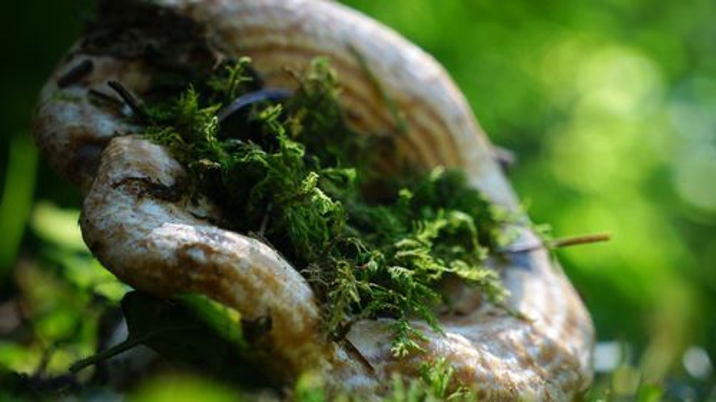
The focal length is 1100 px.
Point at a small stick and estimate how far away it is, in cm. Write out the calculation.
Location: (562, 243)
Endpoints: (499, 252), (610, 235)
Size in pixels = √((610 - 499)² + (252 - 235)²) = 112 px
Real size ≈ 2.1 cm
Distance from the camera = focal length · real size / size in pixels = 1100 · 2.1 / 112 = 20.6 cm
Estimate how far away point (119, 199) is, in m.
0.15
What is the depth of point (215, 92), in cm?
19.0
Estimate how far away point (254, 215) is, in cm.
16.9
